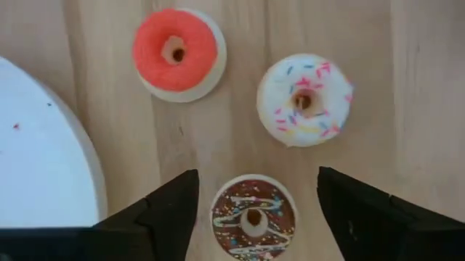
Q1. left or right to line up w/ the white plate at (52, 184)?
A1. Pretty sure it's left.

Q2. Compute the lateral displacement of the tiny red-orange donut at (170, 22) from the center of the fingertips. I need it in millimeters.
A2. Probably 42 mm left.

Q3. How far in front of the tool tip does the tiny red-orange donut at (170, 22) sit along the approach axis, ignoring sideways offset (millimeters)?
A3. Around 31 mm to go.

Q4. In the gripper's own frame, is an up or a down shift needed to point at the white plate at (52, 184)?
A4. It's down.

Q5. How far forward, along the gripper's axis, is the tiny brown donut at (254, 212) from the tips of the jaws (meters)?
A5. 0.007 m forward.

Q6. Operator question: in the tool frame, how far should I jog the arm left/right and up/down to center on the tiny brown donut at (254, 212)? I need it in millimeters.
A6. It's 1 mm right and 27 mm down.

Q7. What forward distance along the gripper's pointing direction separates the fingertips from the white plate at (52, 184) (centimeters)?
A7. Around 2.5 cm to go.

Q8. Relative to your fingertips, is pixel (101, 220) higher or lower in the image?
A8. Pixel (101, 220) is lower in the image.

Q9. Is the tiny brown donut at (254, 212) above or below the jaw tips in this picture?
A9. The tiny brown donut at (254, 212) appears below the jaw tips in the picture.

